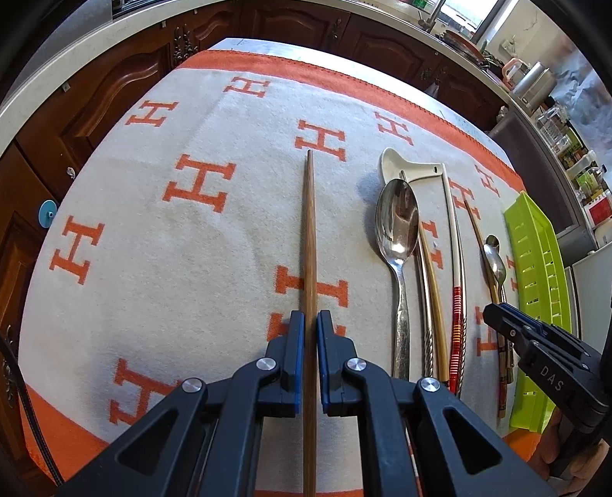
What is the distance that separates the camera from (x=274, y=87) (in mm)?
225

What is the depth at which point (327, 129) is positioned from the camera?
0.208 metres

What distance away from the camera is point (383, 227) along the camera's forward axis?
0.157 meters

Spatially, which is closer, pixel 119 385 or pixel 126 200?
pixel 119 385

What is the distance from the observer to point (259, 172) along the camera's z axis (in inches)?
6.60

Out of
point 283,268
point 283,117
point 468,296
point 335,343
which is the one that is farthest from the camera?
point 283,117

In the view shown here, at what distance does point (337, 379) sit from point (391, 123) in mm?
279

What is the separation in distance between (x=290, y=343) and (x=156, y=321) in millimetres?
81

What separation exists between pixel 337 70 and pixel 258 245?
0.326 metres

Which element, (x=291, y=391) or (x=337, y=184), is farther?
(x=337, y=184)

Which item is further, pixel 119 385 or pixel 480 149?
pixel 480 149

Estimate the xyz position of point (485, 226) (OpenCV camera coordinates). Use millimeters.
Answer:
(212, -29, 221)

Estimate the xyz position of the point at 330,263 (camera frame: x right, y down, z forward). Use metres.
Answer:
(0.015, 0.009, 0.151)

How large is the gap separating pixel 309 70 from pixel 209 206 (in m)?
0.262

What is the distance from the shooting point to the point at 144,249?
4.91 inches

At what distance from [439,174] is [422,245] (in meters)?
0.111

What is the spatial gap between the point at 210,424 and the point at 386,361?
0.371 ft

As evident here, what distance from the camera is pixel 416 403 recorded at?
5.9cm

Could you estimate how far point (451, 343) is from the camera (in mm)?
150

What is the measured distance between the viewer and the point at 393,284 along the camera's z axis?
157 mm

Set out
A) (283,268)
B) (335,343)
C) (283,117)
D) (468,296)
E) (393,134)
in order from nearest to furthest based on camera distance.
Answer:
(335,343) < (283,268) < (468,296) < (283,117) < (393,134)

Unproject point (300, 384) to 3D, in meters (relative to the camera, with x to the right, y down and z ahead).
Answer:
(-0.002, 0.048, 0.075)

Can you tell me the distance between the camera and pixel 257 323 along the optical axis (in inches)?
4.94
